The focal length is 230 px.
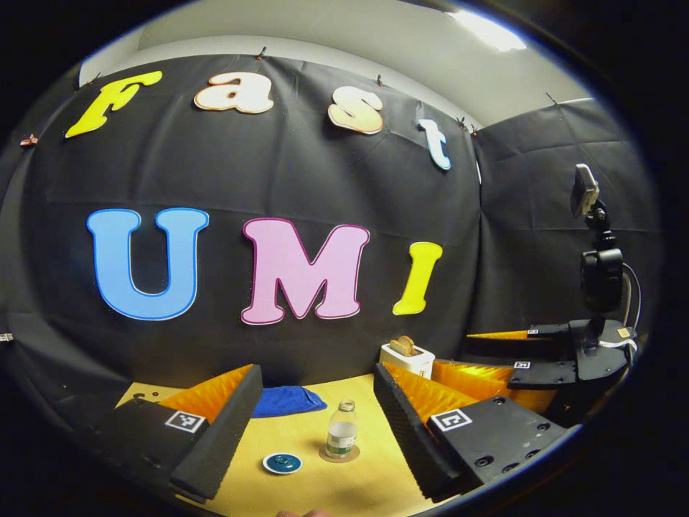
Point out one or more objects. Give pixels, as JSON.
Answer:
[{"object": "small water bottle", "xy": [342, 430]}]

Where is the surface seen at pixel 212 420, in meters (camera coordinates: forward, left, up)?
(0.062, 0.053, -0.078)

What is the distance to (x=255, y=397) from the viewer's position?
11.5 centimetres

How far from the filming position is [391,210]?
728 mm

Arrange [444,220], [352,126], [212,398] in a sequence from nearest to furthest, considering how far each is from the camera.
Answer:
1. [212,398]
2. [352,126]
3. [444,220]

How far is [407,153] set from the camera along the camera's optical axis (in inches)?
29.26

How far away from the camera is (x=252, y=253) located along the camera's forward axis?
0.556 m

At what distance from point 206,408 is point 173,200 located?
1.860 feet

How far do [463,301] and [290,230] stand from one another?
2.643 ft

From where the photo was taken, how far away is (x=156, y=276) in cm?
41.9

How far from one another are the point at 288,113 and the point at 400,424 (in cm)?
79.5

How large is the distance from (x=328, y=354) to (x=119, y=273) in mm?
682

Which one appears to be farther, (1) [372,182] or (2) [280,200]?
(1) [372,182]

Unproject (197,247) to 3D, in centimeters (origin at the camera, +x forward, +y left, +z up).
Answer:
(48.2, 35.2, 3.3)

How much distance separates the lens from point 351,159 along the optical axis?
0.661 metres

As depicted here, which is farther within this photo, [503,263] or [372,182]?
[503,263]

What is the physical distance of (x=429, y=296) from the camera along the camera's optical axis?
33.09 inches

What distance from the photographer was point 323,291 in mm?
664
